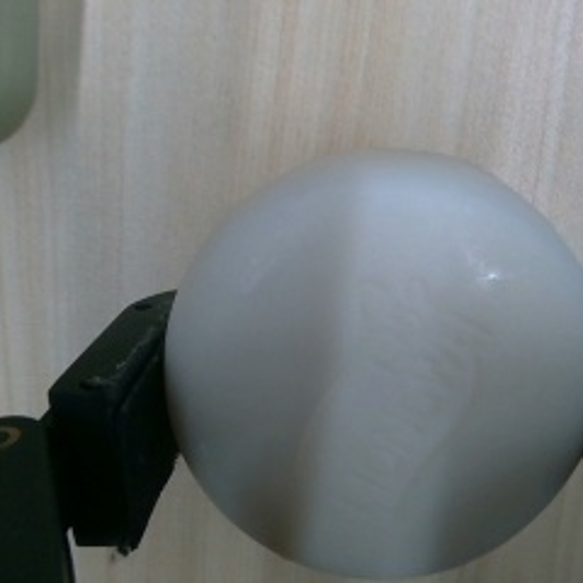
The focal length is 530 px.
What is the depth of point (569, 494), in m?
0.153
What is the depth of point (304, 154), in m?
0.132
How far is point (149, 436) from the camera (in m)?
0.076
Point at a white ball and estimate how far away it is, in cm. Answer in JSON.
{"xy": [385, 343], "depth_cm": 6.8}
